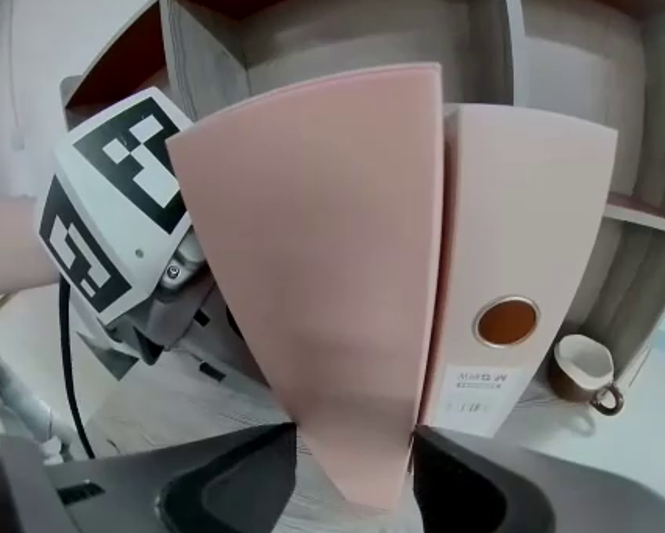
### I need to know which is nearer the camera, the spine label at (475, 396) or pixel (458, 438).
The nearer one is pixel (458, 438).

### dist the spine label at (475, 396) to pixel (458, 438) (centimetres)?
I get 6.4 centimeters.

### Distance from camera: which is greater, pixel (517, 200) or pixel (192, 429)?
pixel (192, 429)

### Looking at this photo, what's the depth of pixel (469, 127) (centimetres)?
Approximately 6.9 centimeters.

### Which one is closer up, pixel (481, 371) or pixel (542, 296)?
Pixel (542, 296) is closer.

